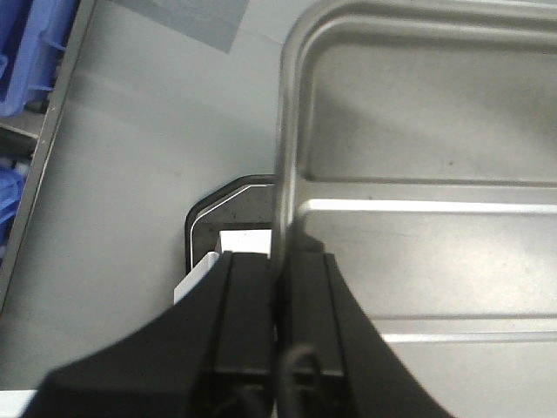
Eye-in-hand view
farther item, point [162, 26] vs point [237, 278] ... Point [162, 26]
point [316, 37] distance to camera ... 13.7cm
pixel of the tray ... [418, 131]
